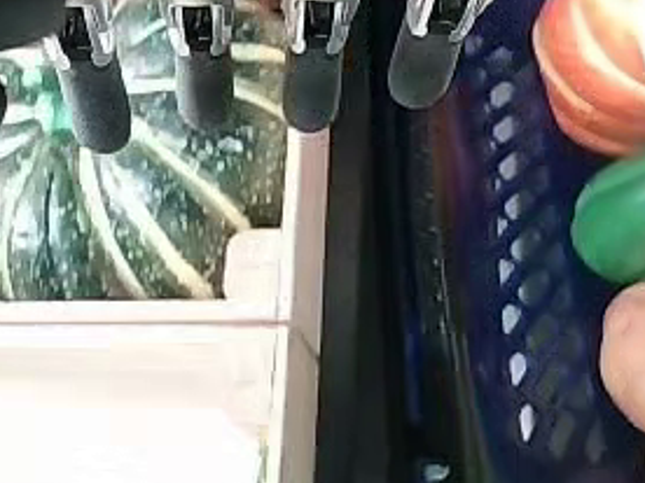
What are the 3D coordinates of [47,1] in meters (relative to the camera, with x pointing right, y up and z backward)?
(-0.025, 0.022, -0.068)

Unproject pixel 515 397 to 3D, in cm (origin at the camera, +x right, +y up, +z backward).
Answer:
(10.4, -8.6, -41.2)

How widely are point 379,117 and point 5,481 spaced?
33.9cm

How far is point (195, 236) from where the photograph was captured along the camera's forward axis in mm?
363

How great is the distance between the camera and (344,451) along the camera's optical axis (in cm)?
31.2

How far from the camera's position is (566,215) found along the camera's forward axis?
498mm

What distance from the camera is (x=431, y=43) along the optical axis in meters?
0.161

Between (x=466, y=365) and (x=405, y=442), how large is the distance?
5.3 centimetres

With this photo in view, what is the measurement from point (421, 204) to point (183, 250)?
12.4cm

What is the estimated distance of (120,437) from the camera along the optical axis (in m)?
0.469

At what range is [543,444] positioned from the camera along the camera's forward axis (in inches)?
16.02

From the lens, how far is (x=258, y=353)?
338 mm

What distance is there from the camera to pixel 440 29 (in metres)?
0.157

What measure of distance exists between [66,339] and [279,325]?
12.5 cm

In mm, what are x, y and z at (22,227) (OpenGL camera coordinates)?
(-158, 8, -377)

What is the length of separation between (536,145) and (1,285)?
341 mm

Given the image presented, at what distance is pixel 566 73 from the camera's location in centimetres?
46.2
